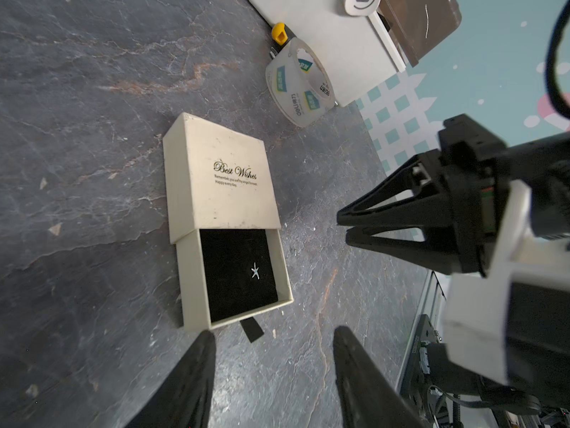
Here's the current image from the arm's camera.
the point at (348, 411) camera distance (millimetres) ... 81
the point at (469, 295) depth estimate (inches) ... 5
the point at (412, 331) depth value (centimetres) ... 43
